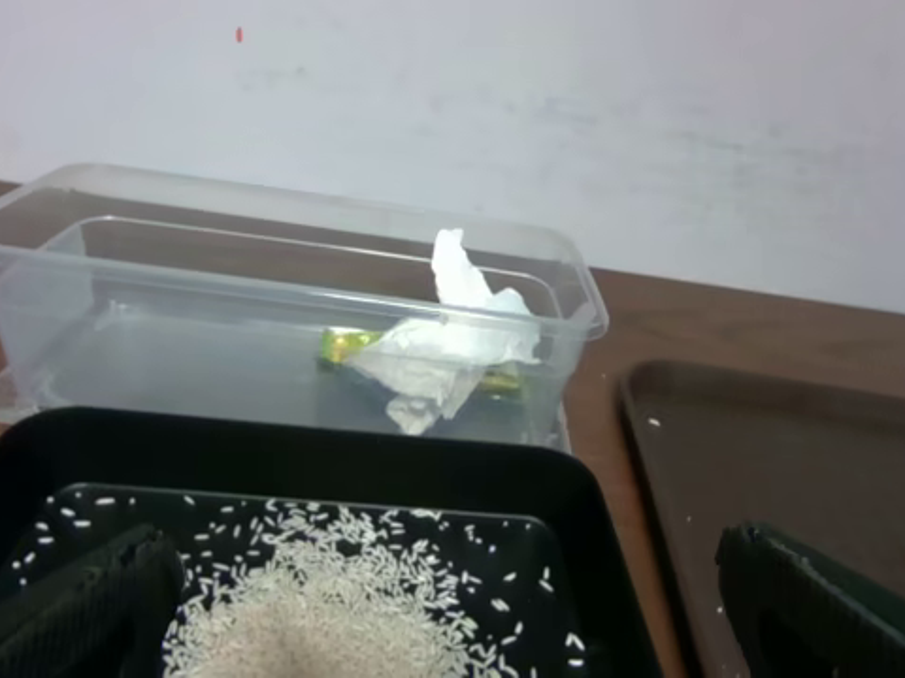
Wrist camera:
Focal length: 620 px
Measured from the fingertips, the tray @ (888,479) is 42.0 centimeters away.
The separation between the fingertips and the tissue @ (428,358) measures 21.3 centimeters.
